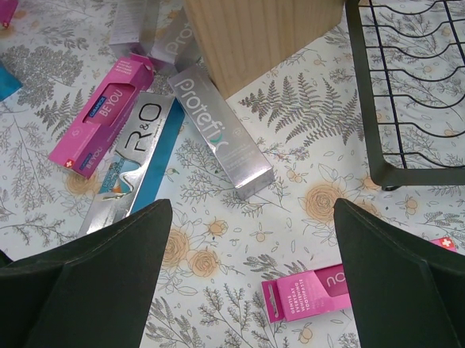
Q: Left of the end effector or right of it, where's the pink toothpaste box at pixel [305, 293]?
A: Right
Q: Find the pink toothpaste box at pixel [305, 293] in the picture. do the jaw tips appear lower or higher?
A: Higher
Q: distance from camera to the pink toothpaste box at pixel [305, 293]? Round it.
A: Roughly 27 cm
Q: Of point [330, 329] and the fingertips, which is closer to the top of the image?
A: The fingertips
